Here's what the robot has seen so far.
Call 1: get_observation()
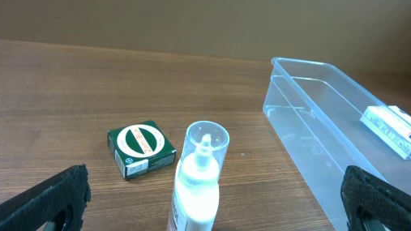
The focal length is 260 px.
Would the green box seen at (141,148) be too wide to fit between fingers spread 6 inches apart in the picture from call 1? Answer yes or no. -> no
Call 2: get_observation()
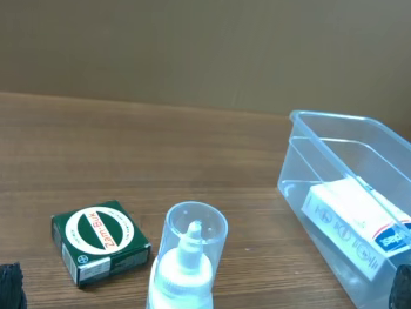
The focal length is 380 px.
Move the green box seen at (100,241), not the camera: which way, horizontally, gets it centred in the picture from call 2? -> right
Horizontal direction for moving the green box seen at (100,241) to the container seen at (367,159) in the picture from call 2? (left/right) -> right
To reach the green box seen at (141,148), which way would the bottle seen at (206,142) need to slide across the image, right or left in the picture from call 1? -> left
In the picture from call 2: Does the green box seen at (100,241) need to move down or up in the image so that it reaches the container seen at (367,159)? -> up
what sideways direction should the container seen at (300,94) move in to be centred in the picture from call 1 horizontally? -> left
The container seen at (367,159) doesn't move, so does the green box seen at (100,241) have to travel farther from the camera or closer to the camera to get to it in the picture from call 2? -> farther
